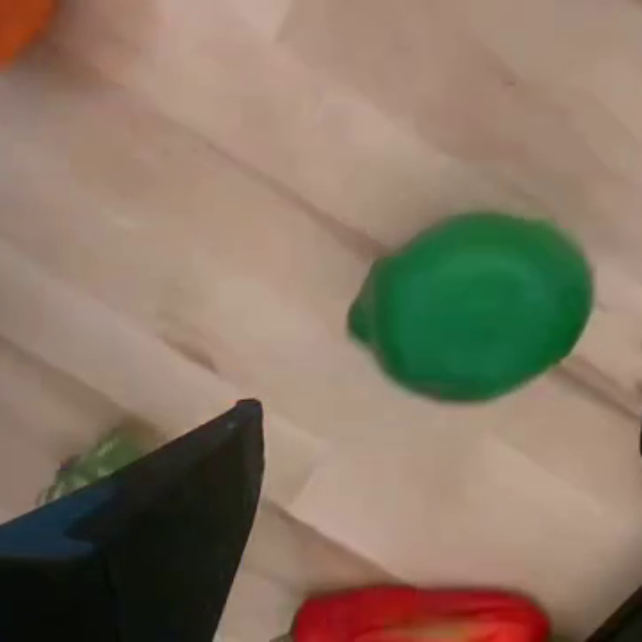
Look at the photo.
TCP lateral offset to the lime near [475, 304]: 1.1 cm to the right
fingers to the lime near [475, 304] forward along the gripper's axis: 8.1 cm
